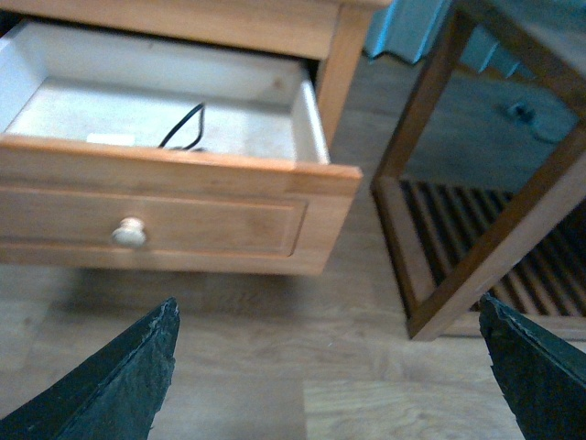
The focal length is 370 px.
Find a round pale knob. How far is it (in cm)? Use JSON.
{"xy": [129, 234], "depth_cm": 28.8}
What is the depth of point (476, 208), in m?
0.86
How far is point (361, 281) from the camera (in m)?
0.72
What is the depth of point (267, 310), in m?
0.64
